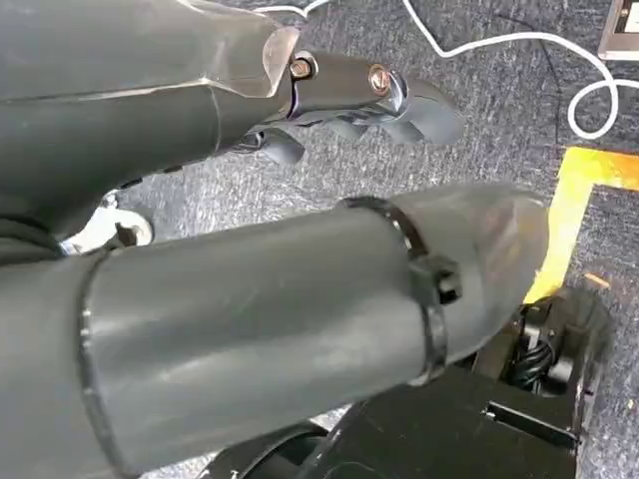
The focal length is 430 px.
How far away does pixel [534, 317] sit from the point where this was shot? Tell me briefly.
21.8 centimetres or so.
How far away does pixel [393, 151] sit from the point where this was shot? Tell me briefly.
67.2 centimetres or so.
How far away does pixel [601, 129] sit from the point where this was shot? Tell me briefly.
49.7 centimetres or so.
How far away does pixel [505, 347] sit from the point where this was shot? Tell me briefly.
20.6 centimetres or so.
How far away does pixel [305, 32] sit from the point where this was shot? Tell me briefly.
78.7 centimetres or so.
